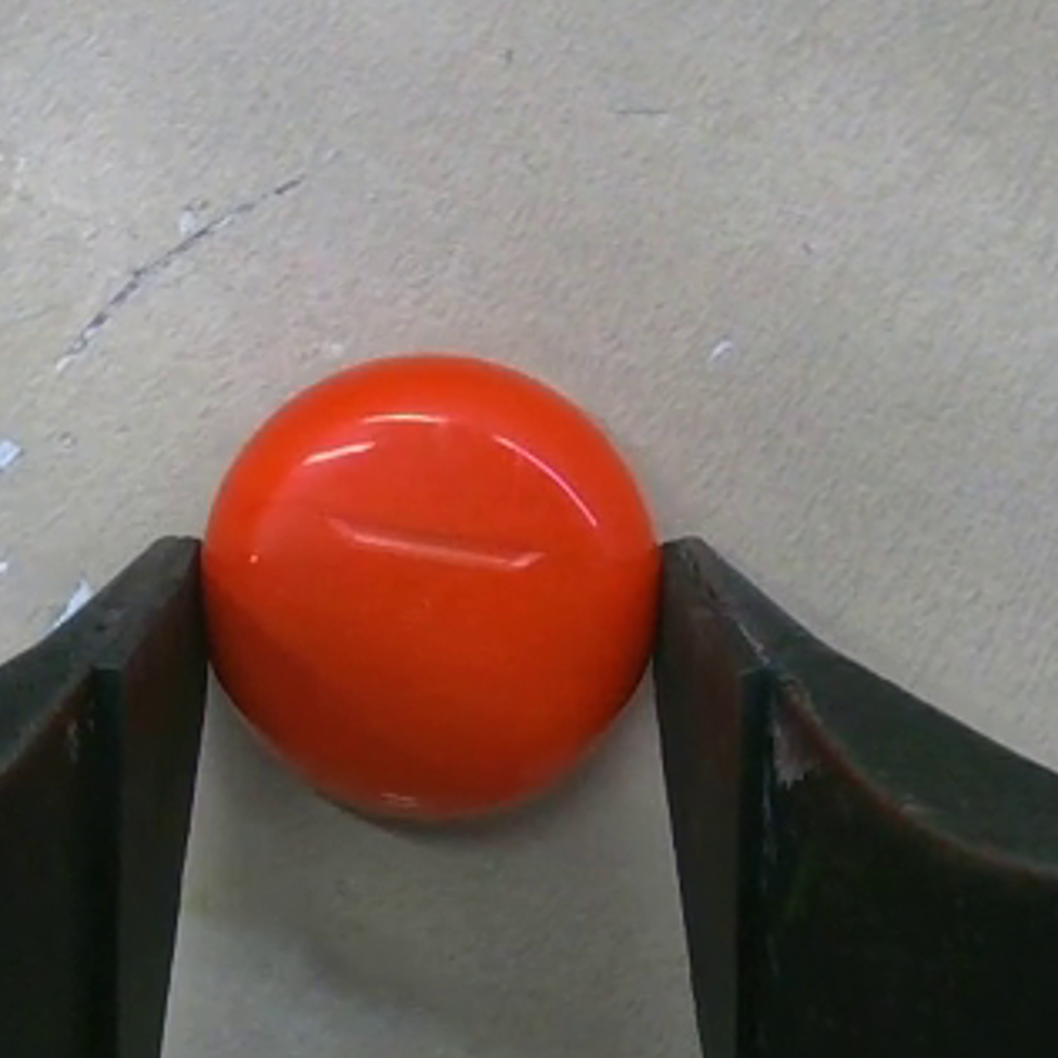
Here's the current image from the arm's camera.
the glossy red-orange round charging case width across - 5 centimeters
